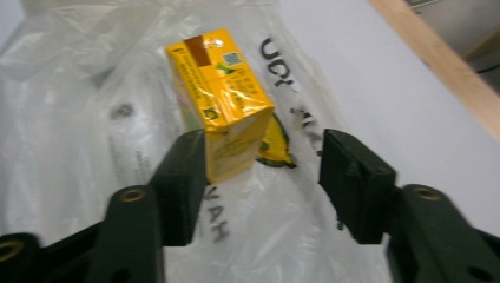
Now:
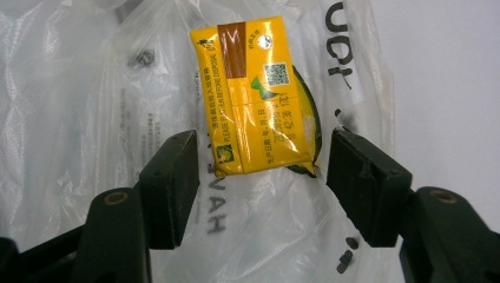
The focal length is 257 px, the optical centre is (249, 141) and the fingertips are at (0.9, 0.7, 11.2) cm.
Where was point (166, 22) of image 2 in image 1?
[139, 79]
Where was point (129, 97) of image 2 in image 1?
[116, 141]
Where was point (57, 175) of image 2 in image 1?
[62, 215]
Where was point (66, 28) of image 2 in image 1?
[60, 88]
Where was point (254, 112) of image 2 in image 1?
[223, 83]
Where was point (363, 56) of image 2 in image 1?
[294, 59]
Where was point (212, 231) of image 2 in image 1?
[218, 239]
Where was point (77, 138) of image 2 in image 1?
[76, 182]
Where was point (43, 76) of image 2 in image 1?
[45, 123]
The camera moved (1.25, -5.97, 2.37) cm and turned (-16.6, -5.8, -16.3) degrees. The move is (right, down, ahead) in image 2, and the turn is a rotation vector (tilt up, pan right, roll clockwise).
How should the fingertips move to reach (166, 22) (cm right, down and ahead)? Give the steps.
Match in image 1: (139, 79)
Lens distortion: small
Corrected for the turn = (139, 79) rotated by (16.6, 5.8, 16.3) degrees = (190, -33)
Shift in y = -33 - 22 = -55 px
Pixels from centre = -33 - 141 = -174 px
Depth = (focal length * move down - pixels from centre * move ahead) / shift = (257 * (-5.97) - (-174) * 2.37) / (-55) = (-1534.29 - (-412.38)) / (-55) = -1121.91 / (-55) = 20.4 cm
Right of the camera = (x - centre x) * depth / focal length = (166 - 249) * 20.4 / 257 = -6.6 cm
Down from the camera = (y - centre y) * depth / focal length = (22 - 141) * 20.4 / 257 = -9.4 cm
From the fingertips = (right, down, depth) - fingertips = (-6.6, -9.4, 20.4) - (0.9, 0.7, 11.2) = (-7.5, -10.1, 9.2) cm
If I closed now, would that point be between the fingertips? no
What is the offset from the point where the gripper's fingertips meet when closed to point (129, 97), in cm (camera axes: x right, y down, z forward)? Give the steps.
Match in image 1: (116, 141)
Lens distortion: small
Corrected for the turn = (116, 141) rotated by (16.6, 5.8, 16.3) degrees = (156, 32)
Shift in y = 32 - 97 = -65 px
Pixels from centre = 32 - 141 = -109 px
Depth = (focal length * move down - pixels from centre * move ahead) / shift = (257 * (-5.97) - (-109) * 2.37) / (-65) = (-1534.29 - (-258.33)) / (-65) = -1275.96 / (-65) = 19.6 cm
Right of the camera = (x - centre x) * depth / focal length = (129 - 249) * 19.6 / 257 = -9.2 cm
Down from the camera = (y - centre y) * depth / focal length = (97 - 141) * 19.6 / 257 = -3.4 cm
From the fingertips = (right, down, depth) - fingertips = (-9.2, -3.4, 19.6) - (0.9, 0.7, 11.2) = (-10.1, -4.1, 8.4) cm
If I closed now, would that point be between the fingertips? no
